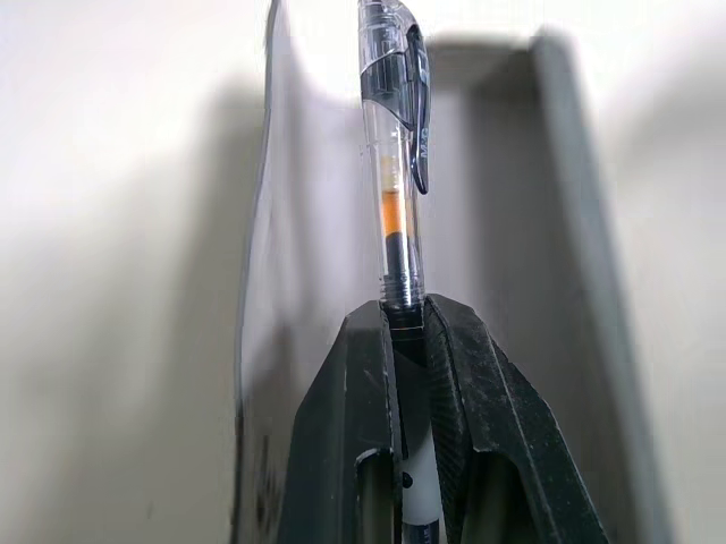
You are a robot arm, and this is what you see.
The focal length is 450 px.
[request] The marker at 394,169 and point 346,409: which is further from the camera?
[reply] the marker at 394,169
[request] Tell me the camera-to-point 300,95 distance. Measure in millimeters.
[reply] 174 millimetres
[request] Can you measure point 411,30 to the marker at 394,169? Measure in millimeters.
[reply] 37 millimetres
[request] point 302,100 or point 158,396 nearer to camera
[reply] point 158,396
